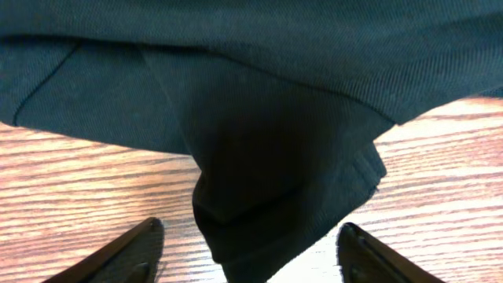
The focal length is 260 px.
approach-axis distance from the gripper tips to the fabric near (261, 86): 0.044 metres
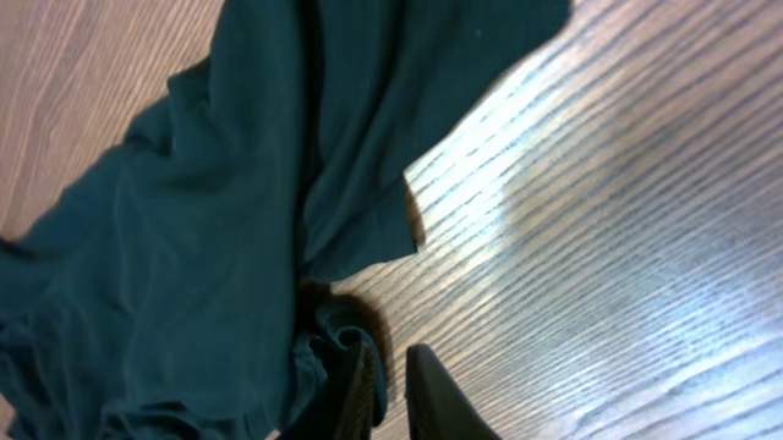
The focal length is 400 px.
approach-axis distance from the gripper tips to the dark fabric near (240, 201): 0.142 metres
